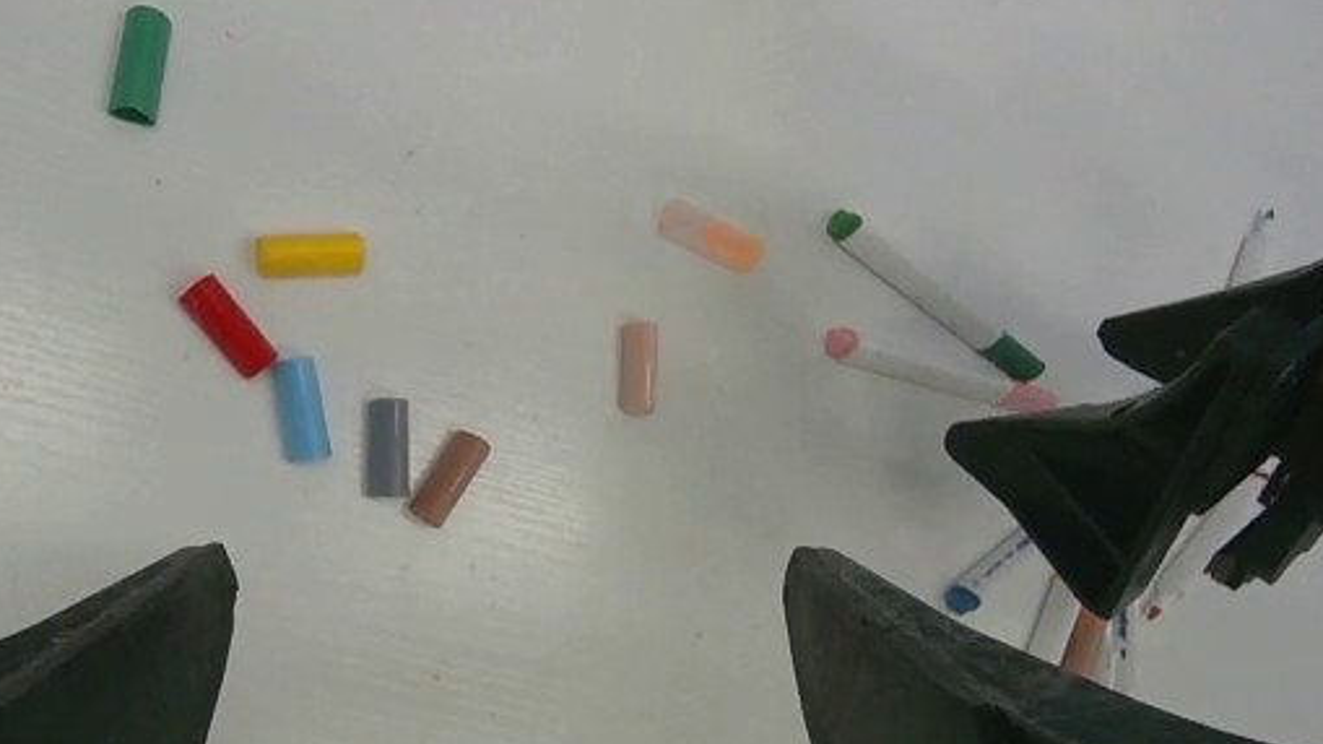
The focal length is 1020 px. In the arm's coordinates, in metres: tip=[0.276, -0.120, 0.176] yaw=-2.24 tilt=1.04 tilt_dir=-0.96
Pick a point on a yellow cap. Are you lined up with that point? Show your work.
Yellow cap: pixel (284, 253)
Spot straight below the gripper: (278, 554)
Gap right in the picture ≈ -0.002 m
Gap up in the picture ≈ 0.088 m
Picture right, in the arm's axes = (cos(yaw), sin(yaw)) = (cos(-2.24), sin(-2.24)) = (-0.620, -0.784)
Picture up, in the arm's axes = (-sin(yaw), cos(yaw)) = (0.784, -0.620)
Move = gap right * picture right + gap up * picture up = -0.002 * (-0.620, -0.784) + 0.088 * (0.784, -0.620) = (0.070, -0.053) m
Target = tip + move = (0.276, -0.120) + (0.070, -0.053) = (0.346, -0.173) m
Length of the move = sqrt(0.070^2 + (-0.053)^2) = 0.088 m
Lined up (within 0.02 m)? 0.088 >= 0.02, so no
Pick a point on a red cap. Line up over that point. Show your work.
Red cap: pixel (209, 300)
Spot straight below the gripper: (278, 554)
Gap right in the picture ≈ -0.023 m
Gap up in the picture ≈ 0.072 m
Picture right, in the arm's axes = (cos(yaw), sin(yaw)) = (cos(-2.24), sin(-2.24)) = (-0.620, -0.784)
Picture up, in the arm's axes = (-sin(yaw), cos(yaw)) = (0.784, -0.620)
Move = gap right * picture right + gap up * picture up = -0.023 * (-0.620, -0.784) + 0.072 * (0.784, -0.620) = (0.071, -0.027) m
Target = tip + move = (0.276, -0.120) + (0.071, -0.027) = (0.347, -0.147) m
Length of the move = sqrt(0.071^2 + (-0.027)^2) = 0.076 m
Lined up before the move (within 0.02 m)? 0.076 >= 0.02, so no
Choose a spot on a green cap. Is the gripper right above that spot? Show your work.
Green cap: pixel (1004, 352)
Spot straight below the gripper: (278, 554)
Gap right in the picture ≈ 0.297 m
Gap up in the picture ≈ 0.082 m
Picture right, in the arm's axes = (cos(yaw), sin(yaw)) = (cos(-2.24), sin(-2.24)) = (-0.620, -0.784)
Picture up, in the arm's axes = (-sin(yaw), cos(yaw)) = (0.784, -0.620)
Move = gap right * picture right + gap up * picture up = 0.297 * (-0.620, -0.784) + 0.082 * (0.784, -0.620) = (-0.120, -0.284) m
Target = tip + move = (0.276, -0.120) + (-0.120, -0.284) = (0.156, -0.404) m
Length of the move = sqrt((-0.120)^2 + (-0.284)^2) = 0.308 m
Lined up (within 0.02 m)? 0.308 >= 0.02, so no
